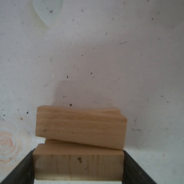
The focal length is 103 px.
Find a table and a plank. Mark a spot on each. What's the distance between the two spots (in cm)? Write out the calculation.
Table: pixel (84, 89), depth ~ 11.2 cm
Plank: pixel (78, 167), depth ~ 8.3 cm
Offset in the image plane ~ 6.1 cm
Depth offset = 11.2 - 8.3 = 2.9 cm
Straight-line distance = sqrt(offset in the image plane**2 + depth offset**2) = sqrt(6.1**2 + 2.9**2) = 6.8 cm
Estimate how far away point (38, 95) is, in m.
0.117
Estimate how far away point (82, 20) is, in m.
0.108
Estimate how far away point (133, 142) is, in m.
0.111
